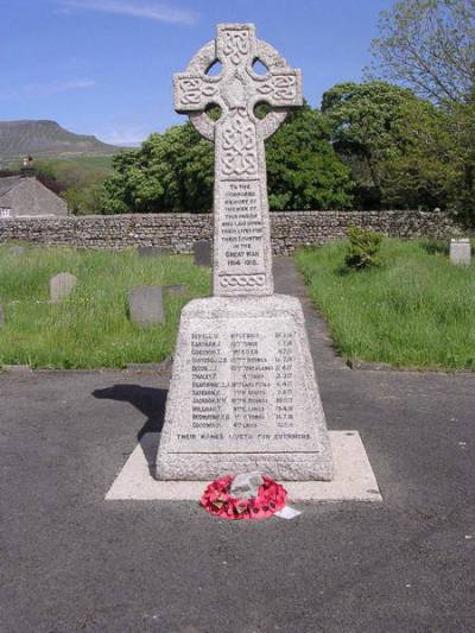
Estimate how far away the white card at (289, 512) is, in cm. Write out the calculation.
Endpoints: (274, 515), (301, 512)
Real size ≈ 16.5 cm
Size in pixels = √((301 - 274)² + (515 - 512)²) = 27 px
Focal length ≈ 710 px
Depth = focal length · real size / size in pixels = 710 · 16.5 / 27 = 433.9 cm
